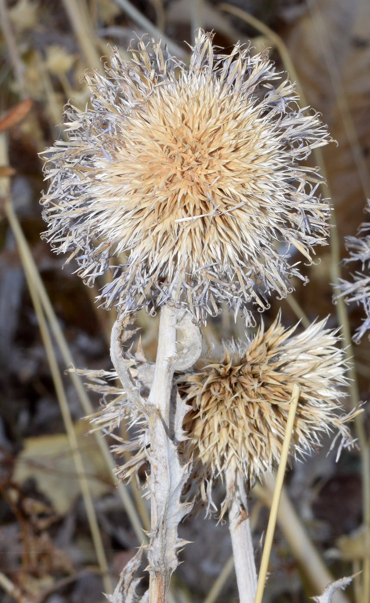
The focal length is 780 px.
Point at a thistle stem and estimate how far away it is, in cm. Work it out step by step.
Pixel: (164, 363)
Endpoints: (167, 428), (170, 306)
Size in pixels = sqrt((170 - 167)^2 + (428 - 306)^2) = 122 px
Actual size ≈ 1.9 cm
Distance = focal length * actual size / size in pixels = 780 * 1.9 / 122 = 12.1 cm
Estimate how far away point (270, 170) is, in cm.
12.1
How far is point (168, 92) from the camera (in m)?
0.123
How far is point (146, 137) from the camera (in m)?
0.120
